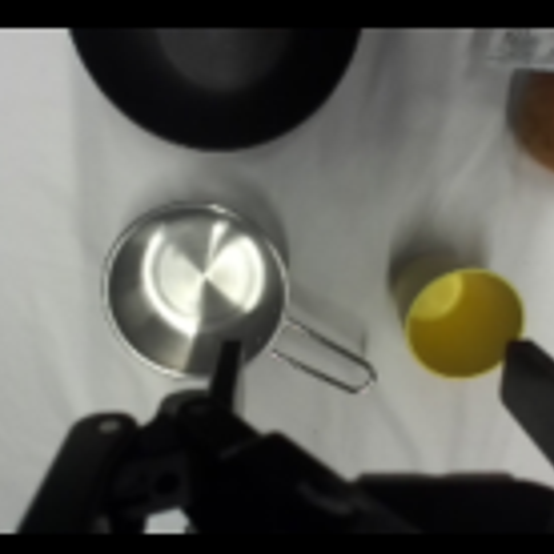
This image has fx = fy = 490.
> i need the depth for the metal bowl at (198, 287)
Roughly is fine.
40 cm.
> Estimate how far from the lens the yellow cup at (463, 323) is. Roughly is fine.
37 cm.
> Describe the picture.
A black gripper is over a white cloth holding a shiny metal bowl with a wire handle, a yellow cup, a large black round vessel and a partly visible brown object.
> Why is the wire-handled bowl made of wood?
It isn't wood; the bowl with the wire handle is shiny metal.
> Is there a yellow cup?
Yes, there is a yellow cup on the right side.
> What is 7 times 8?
7 times 8 is 56.
